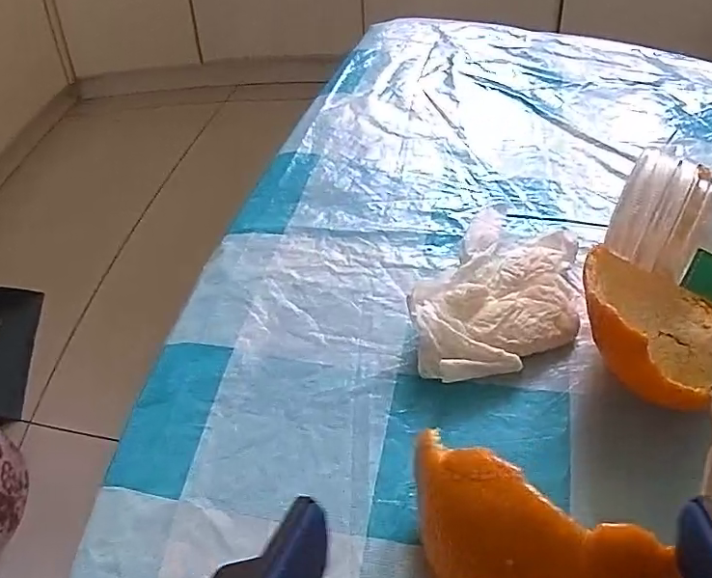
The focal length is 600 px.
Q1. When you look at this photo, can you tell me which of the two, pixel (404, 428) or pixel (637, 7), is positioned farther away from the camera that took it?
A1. pixel (637, 7)

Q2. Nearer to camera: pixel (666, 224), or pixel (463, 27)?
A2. pixel (666, 224)

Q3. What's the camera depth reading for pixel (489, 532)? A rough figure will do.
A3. 0.11 m

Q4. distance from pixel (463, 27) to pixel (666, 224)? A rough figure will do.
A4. 0.26 m

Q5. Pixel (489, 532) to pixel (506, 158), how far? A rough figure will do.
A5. 0.19 m

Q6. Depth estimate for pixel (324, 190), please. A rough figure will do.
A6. 0.25 m

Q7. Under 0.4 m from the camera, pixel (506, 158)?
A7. yes

